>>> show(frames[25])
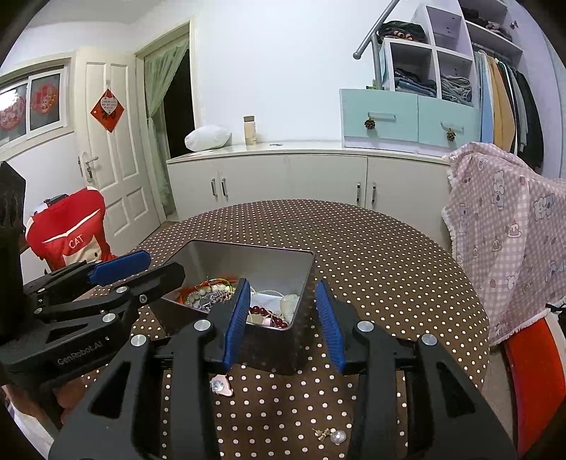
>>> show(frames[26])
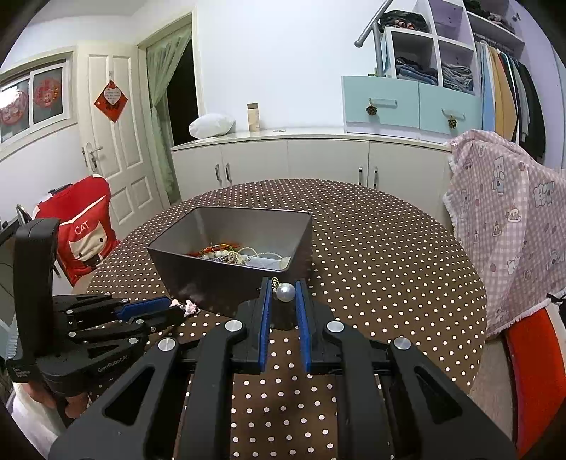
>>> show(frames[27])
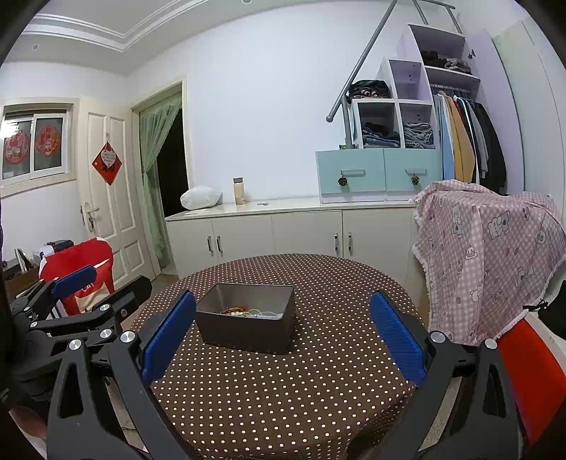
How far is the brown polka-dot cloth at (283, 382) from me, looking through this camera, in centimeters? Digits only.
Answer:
22.6
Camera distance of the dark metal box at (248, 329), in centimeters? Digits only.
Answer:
27.2
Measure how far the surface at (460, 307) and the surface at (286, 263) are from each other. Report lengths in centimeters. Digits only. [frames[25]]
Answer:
20.9
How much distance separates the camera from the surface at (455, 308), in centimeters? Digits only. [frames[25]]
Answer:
17.9
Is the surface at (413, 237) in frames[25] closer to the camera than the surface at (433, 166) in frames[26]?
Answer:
yes
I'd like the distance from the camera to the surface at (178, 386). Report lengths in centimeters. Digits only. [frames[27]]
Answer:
21.1
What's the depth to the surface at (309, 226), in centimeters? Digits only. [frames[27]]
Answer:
112.2
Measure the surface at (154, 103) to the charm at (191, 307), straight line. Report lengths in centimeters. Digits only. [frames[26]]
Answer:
239.8
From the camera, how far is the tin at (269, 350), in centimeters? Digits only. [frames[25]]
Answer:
13.7
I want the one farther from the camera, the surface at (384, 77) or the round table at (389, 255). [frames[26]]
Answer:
surface at (384, 77)
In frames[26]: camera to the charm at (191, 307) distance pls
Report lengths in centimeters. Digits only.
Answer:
19.2
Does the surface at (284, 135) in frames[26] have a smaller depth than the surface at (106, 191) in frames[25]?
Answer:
yes
